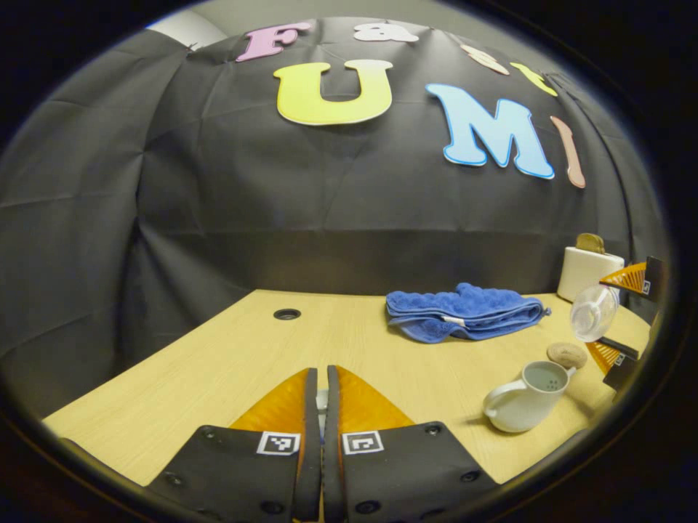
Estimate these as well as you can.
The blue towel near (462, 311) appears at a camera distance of 16 in.
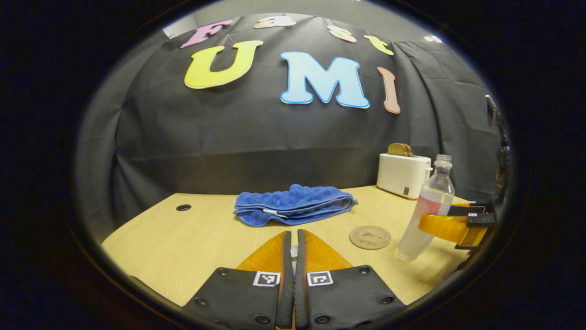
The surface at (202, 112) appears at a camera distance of 17 in.
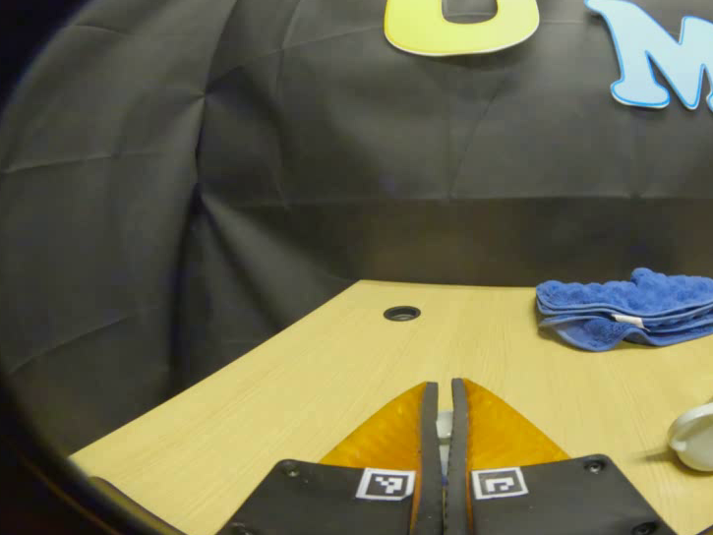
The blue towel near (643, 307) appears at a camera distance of 11 in.
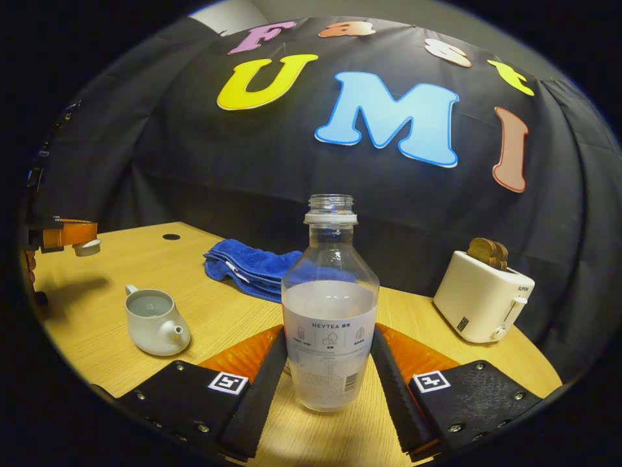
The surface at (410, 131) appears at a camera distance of 15 in.
